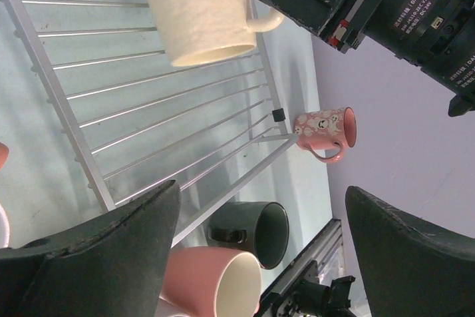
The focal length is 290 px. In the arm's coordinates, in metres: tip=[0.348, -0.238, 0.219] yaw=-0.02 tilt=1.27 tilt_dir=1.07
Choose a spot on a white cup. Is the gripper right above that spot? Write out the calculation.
White cup: pixel (207, 28)
Where the gripper would land: (110, 193)
Gap right in the picture: about 0.039 m
Gap up in the picture: about 0.141 m
Picture right, in the arm's axes = (cos(yaw), sin(yaw)) = (cos(-0.02), sin(-0.02)) = (1.000, -0.020)
Picture up, in the arm's axes = (-sin(yaw), cos(yaw)) = (0.020, 1.000)
Move = gap right * picture right + gap up * picture up = 0.039 * (1.000, -0.020) + 0.141 * (0.020, 1.000) = (0.042, 0.140) m
New position = tip + move = (0.348, -0.238) + (0.042, 0.140) = (0.390, -0.098) m
Distance to move = sqrt(0.042^2 + 0.140^2) = 0.146 m
Lined up (within 0.02 m)? 0.146 >= 0.02, so no
